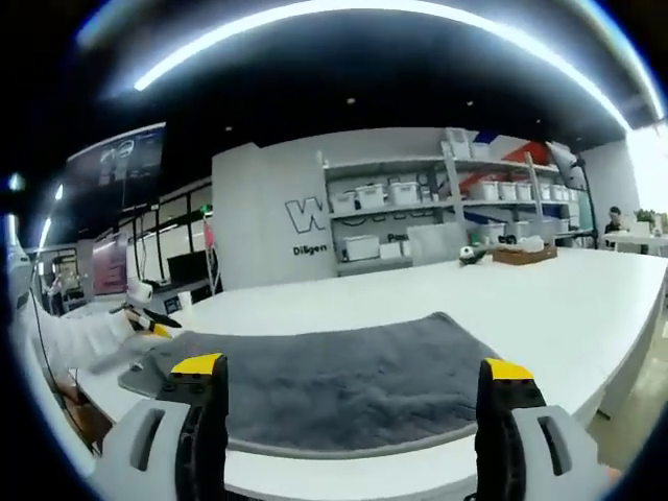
**What's the distance to the surface at 364,431 from the camera position in metres? Leave out the unit.**
0.18

**I'd like the distance from the camera to the surface at 300,167. Answer in metres. Leave out the unit.**
2.88

**Nearer to camera: the surface at 286,221, or the surface at 344,87?**
surface at 344,87

**What depth would a depth sensor at the camera report for the surface at 276,167 in metres? Leave out the unit.**
2.85

**how far away is the surface at 397,331 from the camera in this shot
Answer in metres. Leave out the unit.**
0.43

**Estimate the real-world distance between the surface at 397,331 and the surface at 276,167. Answer in metres. Leave out the unit.**
3.04

**Along the viewing direction, how far away is the surface at 339,281 in metres? Leave out the unit.**
1.17

